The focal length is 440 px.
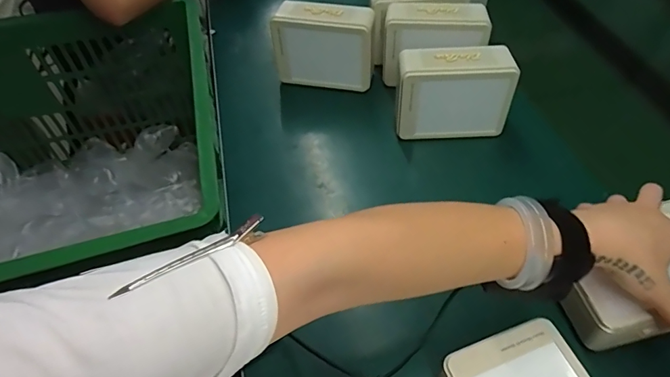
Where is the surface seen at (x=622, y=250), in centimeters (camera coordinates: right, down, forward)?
(20.7, 4.4, 30.3)

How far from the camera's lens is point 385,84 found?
2.096ft

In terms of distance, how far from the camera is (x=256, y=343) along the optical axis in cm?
23.0

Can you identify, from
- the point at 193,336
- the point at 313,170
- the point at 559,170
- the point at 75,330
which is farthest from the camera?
the point at 559,170

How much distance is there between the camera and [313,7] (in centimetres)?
58.9

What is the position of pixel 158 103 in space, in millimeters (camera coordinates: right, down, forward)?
(-334, -161, 852)

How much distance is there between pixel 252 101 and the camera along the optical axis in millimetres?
653

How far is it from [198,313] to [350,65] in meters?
0.473

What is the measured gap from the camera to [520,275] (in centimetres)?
29.5

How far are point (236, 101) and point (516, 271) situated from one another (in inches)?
19.51

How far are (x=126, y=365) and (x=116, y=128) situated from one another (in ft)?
2.492

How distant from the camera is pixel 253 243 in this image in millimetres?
251

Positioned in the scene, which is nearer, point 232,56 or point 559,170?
point 232,56

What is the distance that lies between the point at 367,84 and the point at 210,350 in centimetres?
49.3

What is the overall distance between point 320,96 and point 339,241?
45.6cm

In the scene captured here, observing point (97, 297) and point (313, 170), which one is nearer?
point (97, 297)

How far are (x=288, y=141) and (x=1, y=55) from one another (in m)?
0.485

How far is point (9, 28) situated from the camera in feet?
2.236

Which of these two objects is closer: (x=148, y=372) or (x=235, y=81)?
(x=148, y=372)

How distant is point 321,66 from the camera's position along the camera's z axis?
629 mm

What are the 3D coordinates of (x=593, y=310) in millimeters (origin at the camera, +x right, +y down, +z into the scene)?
(221, 104, 360)

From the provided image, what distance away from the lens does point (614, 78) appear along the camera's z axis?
2.347ft

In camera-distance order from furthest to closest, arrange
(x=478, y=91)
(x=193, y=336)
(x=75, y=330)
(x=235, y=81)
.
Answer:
(x=235, y=81)
(x=478, y=91)
(x=193, y=336)
(x=75, y=330)
